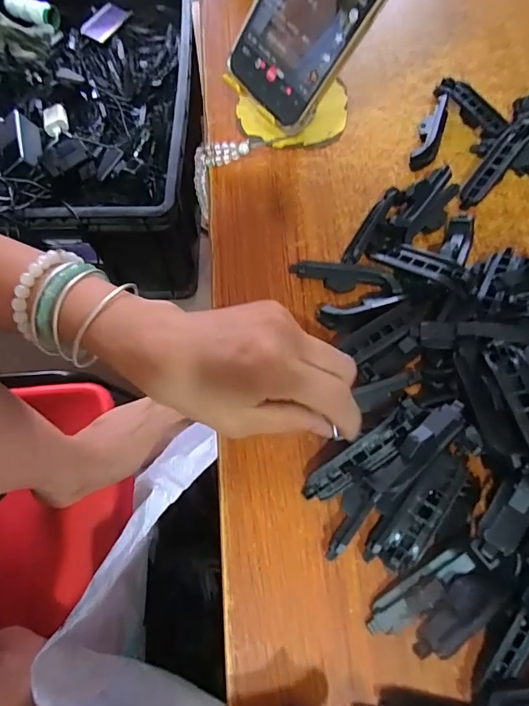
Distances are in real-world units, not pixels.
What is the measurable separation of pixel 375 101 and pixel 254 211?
152 millimetres

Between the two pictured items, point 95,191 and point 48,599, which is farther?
point 95,191

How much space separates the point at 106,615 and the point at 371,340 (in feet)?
1.17

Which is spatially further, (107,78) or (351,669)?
(107,78)

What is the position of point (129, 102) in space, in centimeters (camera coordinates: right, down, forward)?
(-25.8, -47.8, 80.7)

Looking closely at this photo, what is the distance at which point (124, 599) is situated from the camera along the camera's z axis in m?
0.43

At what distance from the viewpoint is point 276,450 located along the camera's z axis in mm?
275

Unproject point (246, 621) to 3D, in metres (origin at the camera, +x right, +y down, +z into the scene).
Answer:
(-0.011, 0.147, 0.245)

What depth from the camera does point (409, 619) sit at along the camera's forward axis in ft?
0.78

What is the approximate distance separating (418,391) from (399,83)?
27.4 cm

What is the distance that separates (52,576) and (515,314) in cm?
46.2

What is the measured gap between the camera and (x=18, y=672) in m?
0.34

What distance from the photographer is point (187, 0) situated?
0.85 metres

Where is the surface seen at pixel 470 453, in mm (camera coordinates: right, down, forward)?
(122, 60, 271)

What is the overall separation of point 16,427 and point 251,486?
0.16 meters

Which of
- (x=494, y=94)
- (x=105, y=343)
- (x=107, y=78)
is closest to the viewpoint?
(x=105, y=343)

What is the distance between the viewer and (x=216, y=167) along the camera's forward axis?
1.130ft

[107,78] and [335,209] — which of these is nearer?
[335,209]

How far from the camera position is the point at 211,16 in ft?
1.38

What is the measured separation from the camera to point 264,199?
335mm

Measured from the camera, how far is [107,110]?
2.615 feet

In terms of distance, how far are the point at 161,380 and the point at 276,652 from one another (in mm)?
159

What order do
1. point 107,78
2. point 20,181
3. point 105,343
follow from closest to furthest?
1. point 105,343
2. point 20,181
3. point 107,78
